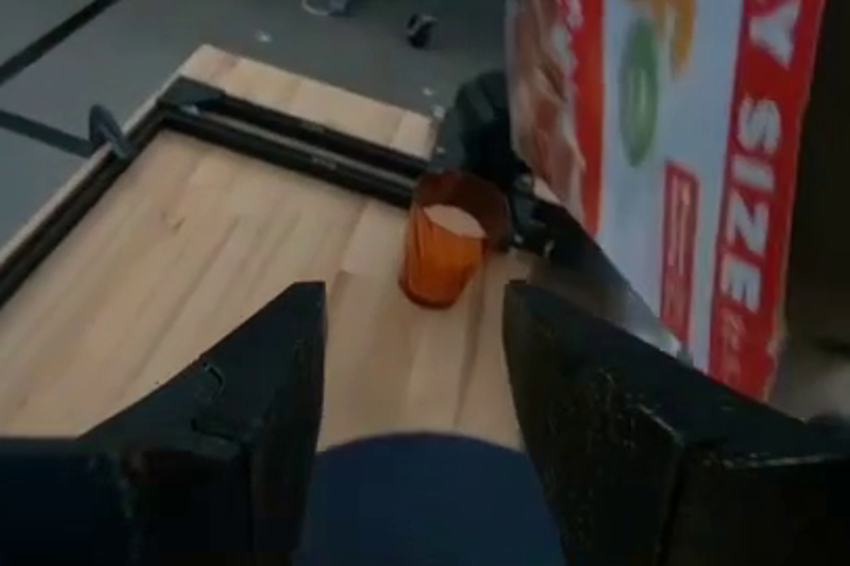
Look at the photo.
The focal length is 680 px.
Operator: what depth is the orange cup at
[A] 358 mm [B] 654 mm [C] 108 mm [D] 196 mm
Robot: B
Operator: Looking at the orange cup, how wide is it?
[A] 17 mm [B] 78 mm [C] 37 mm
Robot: B
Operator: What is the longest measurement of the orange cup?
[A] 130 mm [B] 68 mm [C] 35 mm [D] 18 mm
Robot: A
